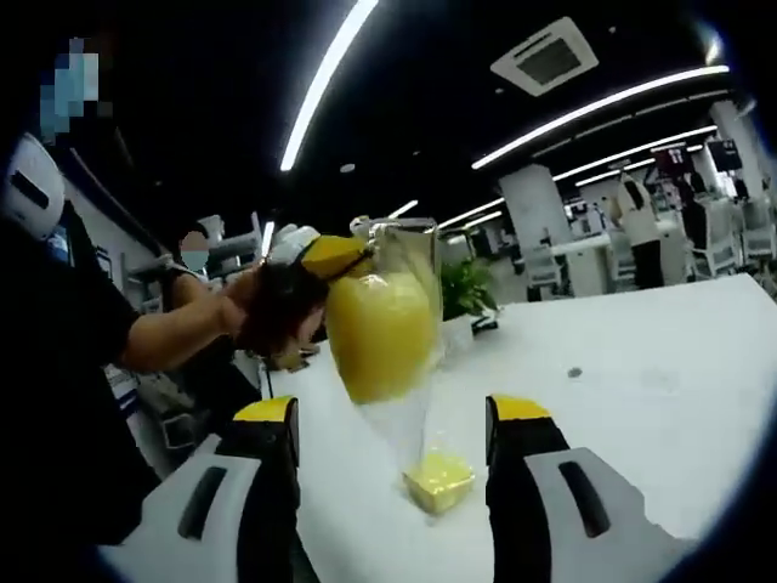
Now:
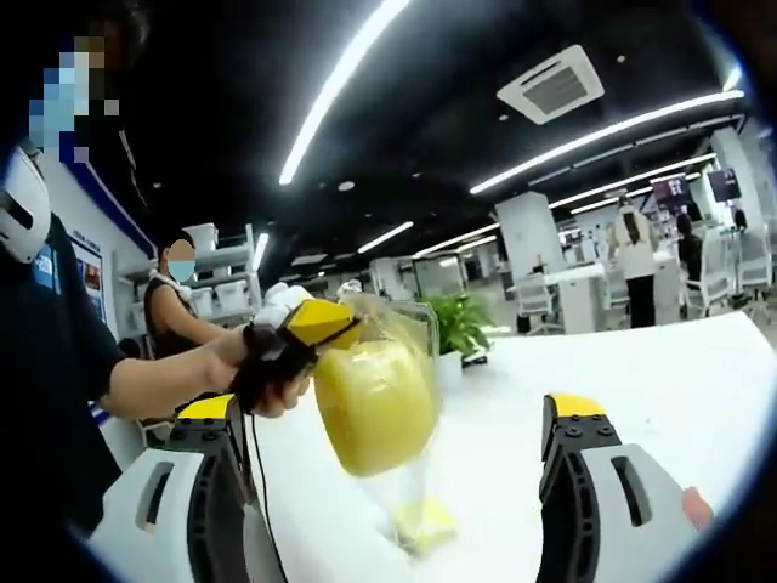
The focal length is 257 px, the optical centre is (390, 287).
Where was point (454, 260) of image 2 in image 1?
[462, 237]
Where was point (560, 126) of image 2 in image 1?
[557, 98]
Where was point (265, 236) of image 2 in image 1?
[271, 224]
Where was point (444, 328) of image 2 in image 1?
[452, 291]
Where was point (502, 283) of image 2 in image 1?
[510, 258]
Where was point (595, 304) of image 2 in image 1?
[604, 274]
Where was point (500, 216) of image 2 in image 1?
[505, 190]
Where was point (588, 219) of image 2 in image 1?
[593, 191]
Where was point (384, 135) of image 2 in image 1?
[381, 115]
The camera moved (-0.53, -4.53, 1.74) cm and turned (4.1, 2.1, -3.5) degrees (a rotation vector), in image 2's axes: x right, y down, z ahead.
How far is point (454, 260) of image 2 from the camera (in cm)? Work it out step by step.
In image 1: (462, 237)
Lens distortion: small
With the camera's turn undone = (462, 237) rotated by (-4.1, -2.1, 3.5) degrees = (454, 260)
Shift in x = 454 - 454 = 0 px, too small to triangulate
Estimated depth ≈ 537.0 cm
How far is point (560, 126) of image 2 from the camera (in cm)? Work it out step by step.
In image 1: (557, 98)
Lens distortion: too large to triangulate
Estimated depth ≈ 226.3 cm
